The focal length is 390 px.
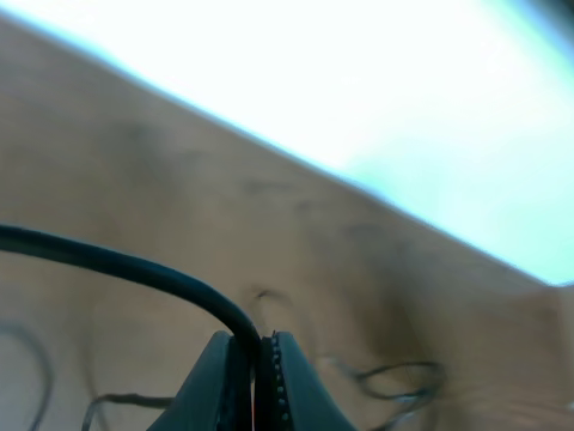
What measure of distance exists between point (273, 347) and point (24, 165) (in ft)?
1.559

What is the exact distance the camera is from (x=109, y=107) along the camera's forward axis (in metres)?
0.528

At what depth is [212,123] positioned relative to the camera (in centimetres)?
62.1

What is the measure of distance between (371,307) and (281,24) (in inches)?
18.08

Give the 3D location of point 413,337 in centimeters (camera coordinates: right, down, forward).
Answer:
(21.9, 21.3, 70.1)

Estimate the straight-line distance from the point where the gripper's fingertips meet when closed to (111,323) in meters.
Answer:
0.397

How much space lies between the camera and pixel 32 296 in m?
0.394

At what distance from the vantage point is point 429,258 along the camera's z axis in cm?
81.2

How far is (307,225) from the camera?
65.7cm

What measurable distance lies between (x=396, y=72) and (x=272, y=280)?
339mm

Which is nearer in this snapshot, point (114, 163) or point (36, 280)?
point (36, 280)

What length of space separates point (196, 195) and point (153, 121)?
0.424 ft

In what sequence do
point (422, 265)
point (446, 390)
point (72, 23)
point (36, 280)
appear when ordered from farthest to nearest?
point (422, 265), point (446, 390), point (72, 23), point (36, 280)

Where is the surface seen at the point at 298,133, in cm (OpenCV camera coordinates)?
(1.7, -13.7, 65.5)

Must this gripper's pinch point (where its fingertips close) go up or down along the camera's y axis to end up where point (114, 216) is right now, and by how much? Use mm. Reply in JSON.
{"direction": "up", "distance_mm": 33}

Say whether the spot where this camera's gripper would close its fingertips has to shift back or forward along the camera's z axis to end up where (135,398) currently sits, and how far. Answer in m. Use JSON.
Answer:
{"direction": "forward", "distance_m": 0.322}

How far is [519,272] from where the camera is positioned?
0.992 m

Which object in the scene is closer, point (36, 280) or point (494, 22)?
point (36, 280)

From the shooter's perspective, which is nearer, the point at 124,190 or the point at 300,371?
the point at 300,371

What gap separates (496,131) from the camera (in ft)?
2.042

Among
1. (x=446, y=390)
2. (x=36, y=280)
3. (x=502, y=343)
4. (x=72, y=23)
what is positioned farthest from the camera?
(x=502, y=343)

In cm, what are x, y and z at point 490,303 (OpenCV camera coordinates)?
(43.7, 19.0, 87.4)

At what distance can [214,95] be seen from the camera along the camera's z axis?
59.7cm

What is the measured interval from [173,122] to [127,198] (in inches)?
5.95

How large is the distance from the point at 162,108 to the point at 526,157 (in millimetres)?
592

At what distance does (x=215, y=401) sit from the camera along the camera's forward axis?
6.2 cm

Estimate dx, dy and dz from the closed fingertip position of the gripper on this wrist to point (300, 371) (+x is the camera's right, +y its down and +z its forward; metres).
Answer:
(0.012, -0.005, -0.022)
